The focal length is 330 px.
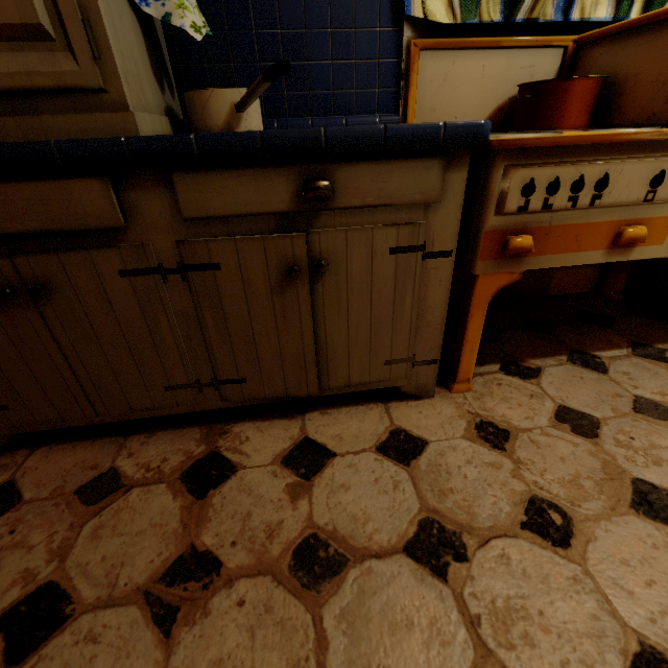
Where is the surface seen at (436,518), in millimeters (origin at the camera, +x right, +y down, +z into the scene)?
(247, 442, 802)

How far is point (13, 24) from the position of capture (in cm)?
66

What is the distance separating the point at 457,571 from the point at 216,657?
1.61 feet

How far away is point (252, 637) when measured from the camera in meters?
0.63

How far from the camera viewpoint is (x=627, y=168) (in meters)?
0.85

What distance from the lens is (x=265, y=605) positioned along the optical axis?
67cm

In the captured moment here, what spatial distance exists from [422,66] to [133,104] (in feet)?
3.15

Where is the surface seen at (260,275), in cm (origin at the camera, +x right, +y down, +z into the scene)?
(-18, -15, 83)

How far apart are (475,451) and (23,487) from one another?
4.16 feet

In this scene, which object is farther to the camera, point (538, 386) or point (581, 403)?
point (538, 386)

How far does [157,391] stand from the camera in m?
0.98

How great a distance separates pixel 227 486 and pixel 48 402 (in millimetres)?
570

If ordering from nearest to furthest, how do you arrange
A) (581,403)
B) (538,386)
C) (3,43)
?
(3,43) → (581,403) → (538,386)

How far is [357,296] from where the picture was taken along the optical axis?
35.9 inches

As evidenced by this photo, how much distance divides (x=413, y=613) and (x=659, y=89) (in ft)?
4.94

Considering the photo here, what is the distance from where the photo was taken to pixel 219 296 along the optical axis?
855mm

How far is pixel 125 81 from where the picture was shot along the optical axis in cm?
75

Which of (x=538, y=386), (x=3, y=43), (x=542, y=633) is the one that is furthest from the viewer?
(x=538, y=386)

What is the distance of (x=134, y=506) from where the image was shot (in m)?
0.86

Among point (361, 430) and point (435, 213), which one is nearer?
point (435, 213)

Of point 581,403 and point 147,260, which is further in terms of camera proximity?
point 581,403

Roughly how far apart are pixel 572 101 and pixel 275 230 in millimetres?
1030

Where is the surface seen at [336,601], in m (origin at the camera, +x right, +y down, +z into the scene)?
(0.01, 0.54, 0.67)
